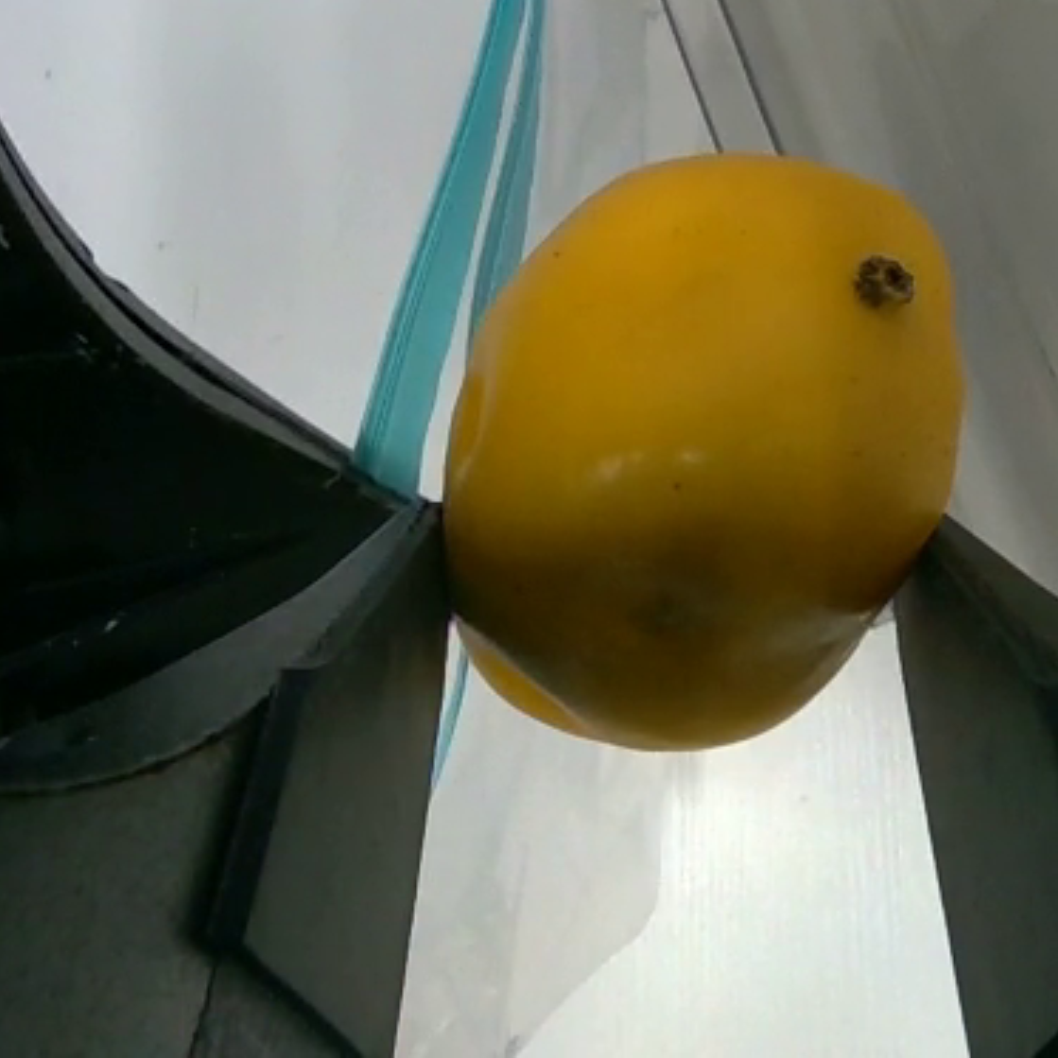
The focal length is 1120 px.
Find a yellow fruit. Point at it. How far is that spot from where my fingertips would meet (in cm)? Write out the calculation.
Where the fingertips would meet: pixel (676, 534), depth ≈ 14.9 cm
Yellow fruit: pixel (699, 463), depth ≈ 10.9 cm
Ahead = object depth - fingertip depth = 10.9 - 14.9 = -4.0 cm
Right of the fingertips ≈ 0.3 cm
Down from the fingertips ≈ -1.2 cm
Total distance = √(ahead² + right² + down²) = √((-4.0)² + 0.3² + (-1.2)²) = 4.2 cm
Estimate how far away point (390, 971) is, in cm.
11.3
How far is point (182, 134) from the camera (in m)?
0.480
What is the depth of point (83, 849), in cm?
5.7
